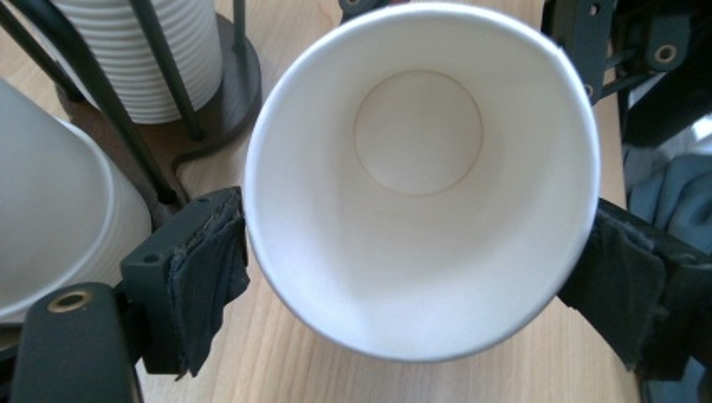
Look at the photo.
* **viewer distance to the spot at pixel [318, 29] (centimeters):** 25.6
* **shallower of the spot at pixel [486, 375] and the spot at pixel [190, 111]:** spot at pixel [190, 111]
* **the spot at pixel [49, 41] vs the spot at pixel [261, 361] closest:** spot at pixel [49, 41]
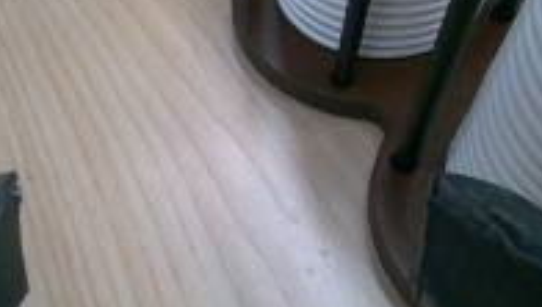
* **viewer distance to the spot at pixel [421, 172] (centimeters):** 19.6
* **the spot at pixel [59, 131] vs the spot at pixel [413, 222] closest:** spot at pixel [413, 222]
